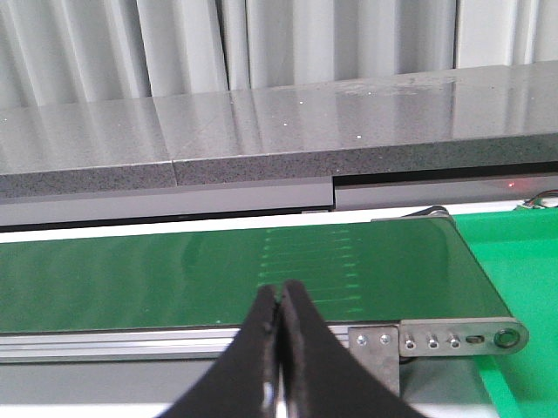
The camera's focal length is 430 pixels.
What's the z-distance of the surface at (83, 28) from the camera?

About 1173 mm from the camera.

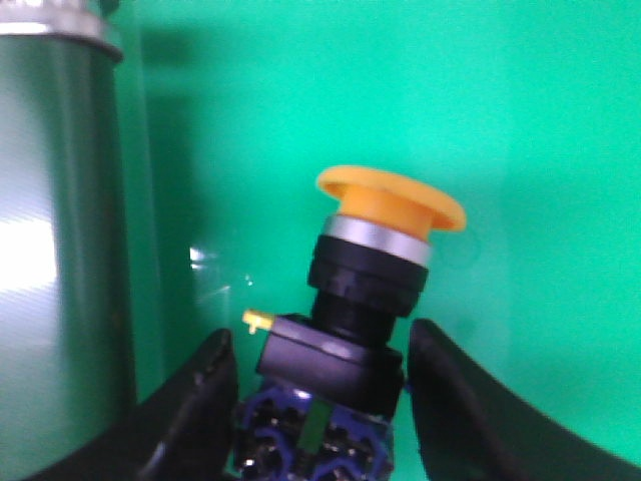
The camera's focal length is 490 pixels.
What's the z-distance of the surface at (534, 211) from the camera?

About 172 mm from the camera.

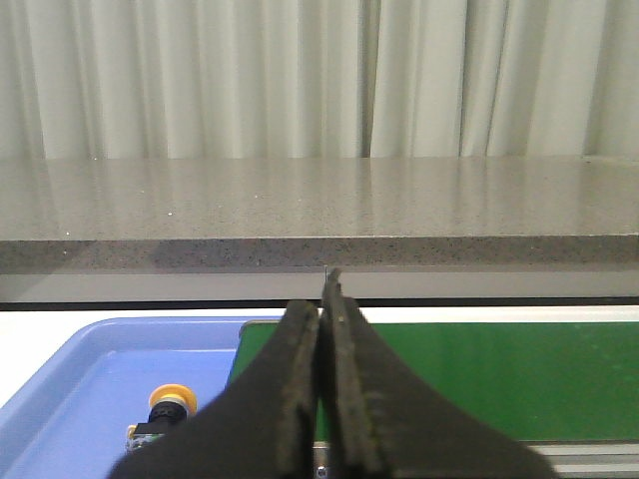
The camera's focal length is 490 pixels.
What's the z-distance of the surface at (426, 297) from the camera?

About 636 mm from the camera.

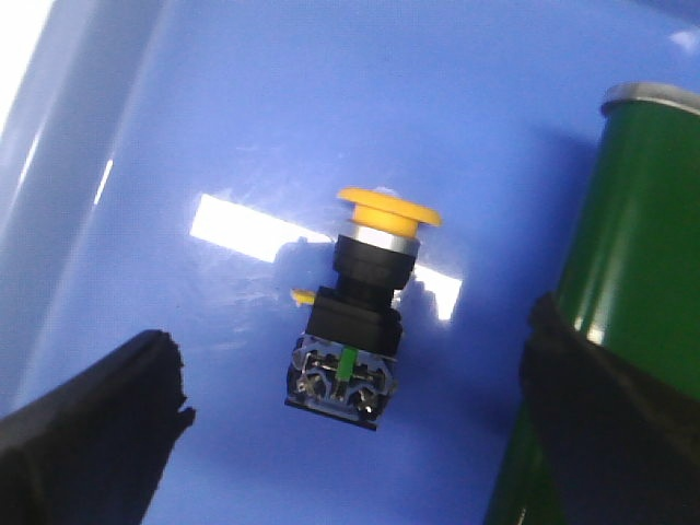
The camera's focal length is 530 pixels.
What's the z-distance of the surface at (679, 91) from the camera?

About 152 mm from the camera.

